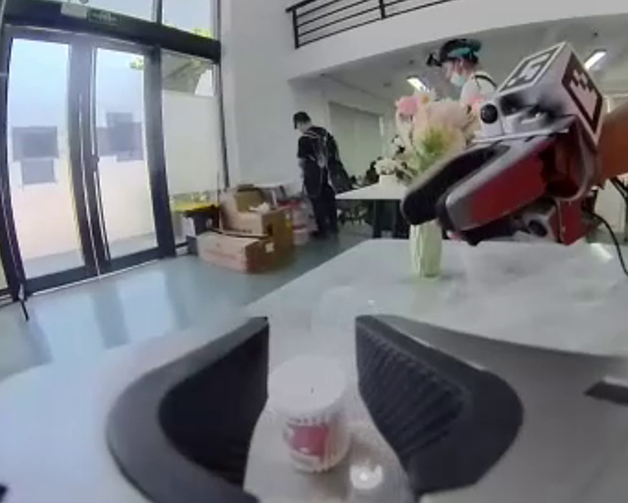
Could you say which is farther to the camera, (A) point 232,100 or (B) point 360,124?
(B) point 360,124

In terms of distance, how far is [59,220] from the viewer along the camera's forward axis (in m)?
1.819

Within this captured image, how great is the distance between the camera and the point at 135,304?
176.4cm

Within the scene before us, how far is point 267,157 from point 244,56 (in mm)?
1310

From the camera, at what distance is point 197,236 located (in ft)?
8.757

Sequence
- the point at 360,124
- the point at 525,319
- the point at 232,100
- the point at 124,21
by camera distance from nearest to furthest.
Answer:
1. the point at 525,319
2. the point at 124,21
3. the point at 232,100
4. the point at 360,124

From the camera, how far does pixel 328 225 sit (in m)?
3.326

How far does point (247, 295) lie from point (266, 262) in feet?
1.907

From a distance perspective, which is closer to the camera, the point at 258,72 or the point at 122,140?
the point at 122,140

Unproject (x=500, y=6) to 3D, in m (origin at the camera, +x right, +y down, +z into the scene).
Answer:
(1.949, -2.296, 1.801)

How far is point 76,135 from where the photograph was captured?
1.750 metres

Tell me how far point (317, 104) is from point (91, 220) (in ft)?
11.652

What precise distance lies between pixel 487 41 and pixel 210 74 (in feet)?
10.739

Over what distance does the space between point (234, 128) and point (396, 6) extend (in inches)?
97.21

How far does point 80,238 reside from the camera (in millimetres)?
1986

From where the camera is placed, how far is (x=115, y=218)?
7.259ft

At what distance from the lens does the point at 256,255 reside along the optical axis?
2.453 meters

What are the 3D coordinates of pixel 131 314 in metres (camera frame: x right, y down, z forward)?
(-1.176, 0.461, 1.655)

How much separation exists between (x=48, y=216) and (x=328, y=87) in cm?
432.5

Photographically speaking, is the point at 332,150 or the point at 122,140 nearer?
the point at 122,140

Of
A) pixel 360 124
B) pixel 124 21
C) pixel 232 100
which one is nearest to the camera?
pixel 124 21

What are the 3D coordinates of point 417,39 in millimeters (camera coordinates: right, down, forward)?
(1190, -2250, 2390)

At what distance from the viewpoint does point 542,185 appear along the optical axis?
169 mm
